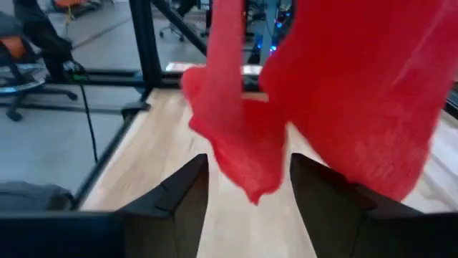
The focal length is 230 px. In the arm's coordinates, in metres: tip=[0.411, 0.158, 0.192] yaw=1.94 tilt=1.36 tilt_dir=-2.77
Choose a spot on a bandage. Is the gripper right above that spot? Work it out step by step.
Bandage: pixel (250, 172)
Where the gripper would land: (250, 166)
Error right in the image ~ 0.000 m
Error up in the image ~ 0.001 m
Image right, in the arm's axes = (cos(yaw), sin(yaw)) = (cos(1.94), sin(1.94)) = (-0.361, 0.933)
Image up, in the arm's axes = (-sin(yaw), cos(yaw)) = (-0.933, -0.361)
Move = error right * image right + error up * image up = 0.000 * (-0.361, 0.933) + 0.001 * (-0.933, -0.361) = (-0.001, 0.000) m
Target = tip + move = (0.411, 0.158) + (-0.001, 0.000) = (0.410, 0.158) m
Distance to move = sqrt((-0.001)**2 + 0.000**2) = 0.001 m
Lined up (within 0.02 m)? 0.001 < 0.02, so yes
